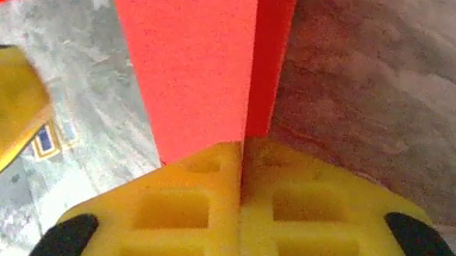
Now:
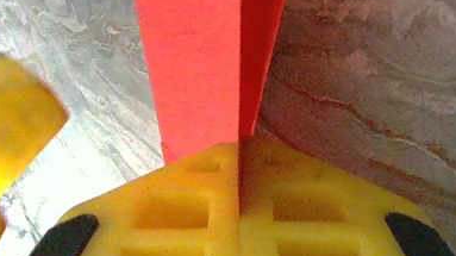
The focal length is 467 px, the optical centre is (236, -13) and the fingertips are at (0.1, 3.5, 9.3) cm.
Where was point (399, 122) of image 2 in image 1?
[358, 158]
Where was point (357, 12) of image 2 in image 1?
[325, 65]
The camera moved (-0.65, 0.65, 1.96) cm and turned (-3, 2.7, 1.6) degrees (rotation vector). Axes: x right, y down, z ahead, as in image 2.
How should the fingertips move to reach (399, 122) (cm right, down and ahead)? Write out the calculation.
Same point in image 1: (358, 158)
Lens distortion: small
With the camera's turn undone = (358, 158) rotated by (3, -2.7, -1.6) degrees = (337, 126)
Disparity in x = 337 - 399 = -62 px
Pixels from centre = 337 - 236 = 101 px
Depth = (focal length * move right - pixels from centre * move ahead) / disparity = (467 * (-0.65) - 101 * 1.96) / (-62) = (-303.55 - 197.96) / (-62) = -501.51 / (-62) = 8.1 cm
Right of the camera = (x - centre x) * depth / focal length = (399 - 236) * 8.1 / 467 = 2.8 cm
Down from the camera = (y - centre y) * depth / focal length = (122 - (-13)) * 8.1 / 467 = 2.3 cm
From the fingertips = (right, down, depth) - fingertips = (2.8, 2.3, 8.1) - (0.1, 3.5, 9.3) = (2.7, -1.2, -1.2) cm
Between the fingers? maybe
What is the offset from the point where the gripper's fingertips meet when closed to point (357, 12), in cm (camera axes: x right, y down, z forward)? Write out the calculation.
Same point in image 1: (325, 65)
Lens distortion: small
With the camera's turn undone = (325, 65) rotated by (3, -2.7, -1.6) degrees = (304, 37)
Disparity in x = 304 - 357 = -53 px
Pixels from centre = 304 - 236 = 68 px
Depth = (focal length * move right - pixels from centre * move ahead) / disparity = (467 * (-0.65) - 68 * 1.96) / (-53) = (-303.55 - 133.28) / (-53) = -436.83 / (-53) = 8.2 cm
Right of the camera = (x - centre x) * depth / focal length = (357 - 236) * 8.2 / 467 = 2.1 cm
Down from the camera = (y - centre y) * depth / focal length = (12 - (-13)) * 8.2 / 467 = 0.4 cm
From the fingertips = (right, down, depth) - fingertips = (2.1, 0.4, 8.2) - (0.1, 3.5, 9.3) = (2.0, -3.1, -1.1) cm
Between the fingers? no
